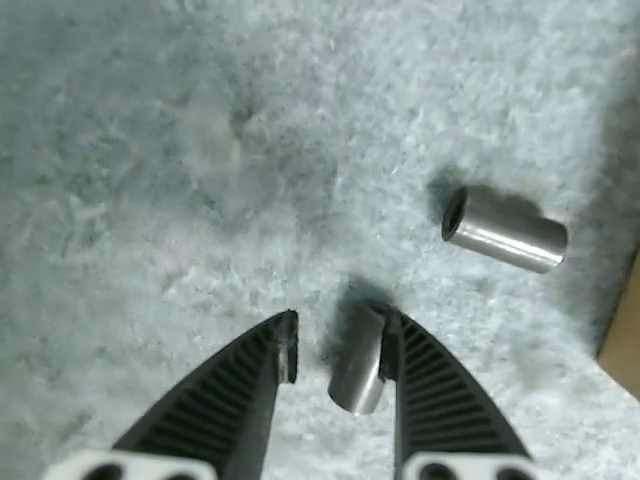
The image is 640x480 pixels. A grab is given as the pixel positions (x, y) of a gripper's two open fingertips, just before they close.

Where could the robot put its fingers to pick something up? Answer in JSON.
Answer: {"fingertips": [[471, 286], [526, 171]]}

